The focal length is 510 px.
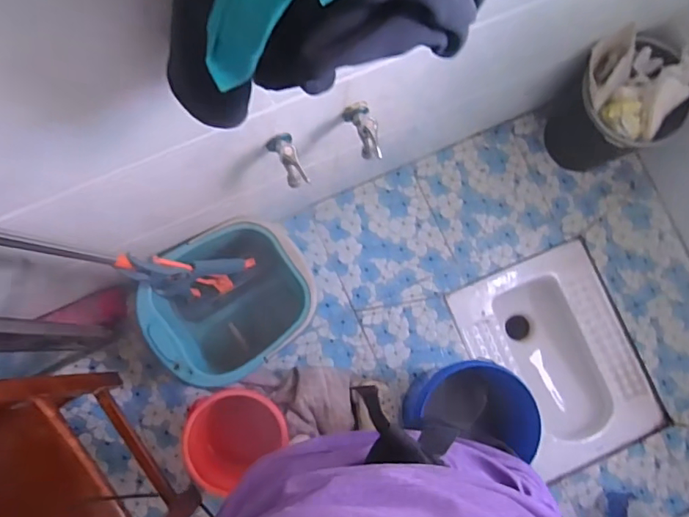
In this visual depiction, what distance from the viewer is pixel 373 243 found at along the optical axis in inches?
53.29

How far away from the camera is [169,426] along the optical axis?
1.257 meters

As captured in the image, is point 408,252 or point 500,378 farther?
point 408,252

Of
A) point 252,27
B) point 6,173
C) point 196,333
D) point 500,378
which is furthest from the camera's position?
point 196,333

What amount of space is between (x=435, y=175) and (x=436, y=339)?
0.446 metres

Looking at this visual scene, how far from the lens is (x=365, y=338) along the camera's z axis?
1311 mm

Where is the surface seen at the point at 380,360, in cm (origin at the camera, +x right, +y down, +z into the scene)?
(9.3, 26.6, 130.6)

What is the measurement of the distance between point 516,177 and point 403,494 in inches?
49.28

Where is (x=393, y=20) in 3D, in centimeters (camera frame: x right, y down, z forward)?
(3.1, -14.9, 32.8)

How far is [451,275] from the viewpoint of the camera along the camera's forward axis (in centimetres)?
135.0

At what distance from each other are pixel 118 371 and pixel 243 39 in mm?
1140

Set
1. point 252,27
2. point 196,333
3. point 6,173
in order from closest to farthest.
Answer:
point 252,27 → point 6,173 → point 196,333

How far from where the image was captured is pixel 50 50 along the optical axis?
0.501 m

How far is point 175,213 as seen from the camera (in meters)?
1.011

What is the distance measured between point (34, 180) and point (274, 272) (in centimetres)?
64.1

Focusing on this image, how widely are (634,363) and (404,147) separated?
2.719 ft

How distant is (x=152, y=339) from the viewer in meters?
1.091

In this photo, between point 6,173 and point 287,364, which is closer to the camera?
point 6,173

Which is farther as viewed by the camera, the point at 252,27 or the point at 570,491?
the point at 570,491

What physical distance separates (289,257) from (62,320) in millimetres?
546

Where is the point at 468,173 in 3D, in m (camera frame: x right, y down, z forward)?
(0.340, -0.231, 1.411)

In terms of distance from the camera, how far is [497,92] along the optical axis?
1294mm

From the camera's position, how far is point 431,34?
1.162 ft
